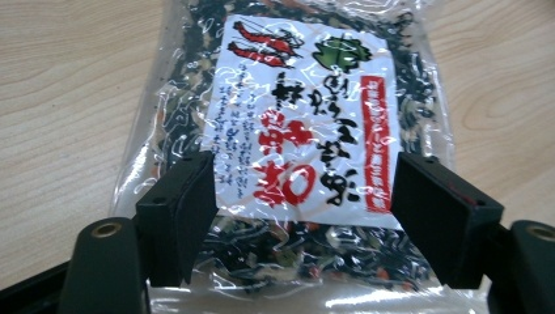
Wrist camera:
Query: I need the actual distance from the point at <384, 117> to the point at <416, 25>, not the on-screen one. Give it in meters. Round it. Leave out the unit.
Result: 0.09
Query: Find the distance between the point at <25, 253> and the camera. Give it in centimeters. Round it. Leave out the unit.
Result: 12
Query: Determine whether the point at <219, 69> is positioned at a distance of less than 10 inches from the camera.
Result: yes
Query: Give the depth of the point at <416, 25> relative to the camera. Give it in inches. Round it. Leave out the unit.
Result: 8
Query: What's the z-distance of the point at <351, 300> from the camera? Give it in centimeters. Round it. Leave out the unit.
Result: 13
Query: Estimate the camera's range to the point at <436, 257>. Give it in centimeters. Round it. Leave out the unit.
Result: 8
